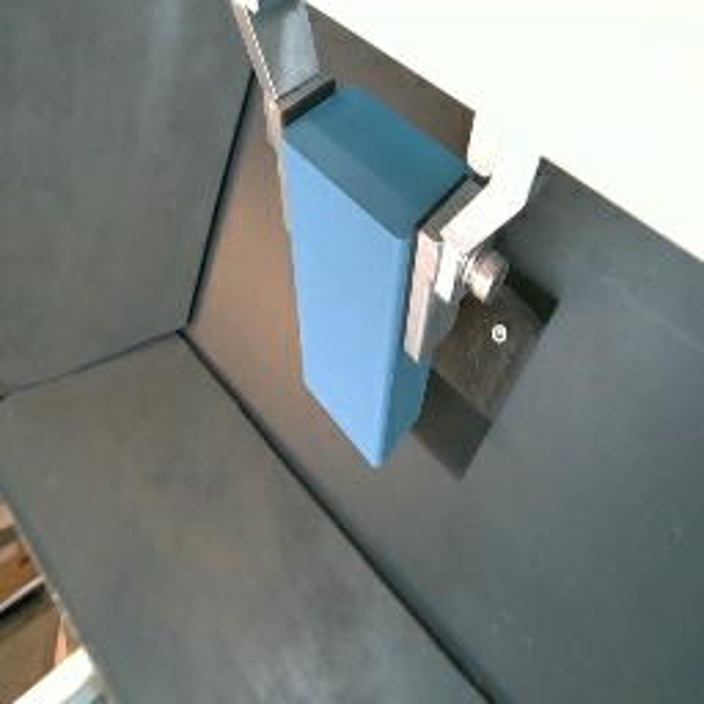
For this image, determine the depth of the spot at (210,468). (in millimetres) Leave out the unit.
417
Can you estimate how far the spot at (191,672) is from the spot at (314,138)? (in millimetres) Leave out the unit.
364
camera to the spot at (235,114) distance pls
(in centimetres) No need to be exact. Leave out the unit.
38
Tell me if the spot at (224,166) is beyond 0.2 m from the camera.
Yes
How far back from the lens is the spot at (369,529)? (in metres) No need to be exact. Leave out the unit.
0.38
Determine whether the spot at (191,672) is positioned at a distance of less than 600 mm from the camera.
Yes
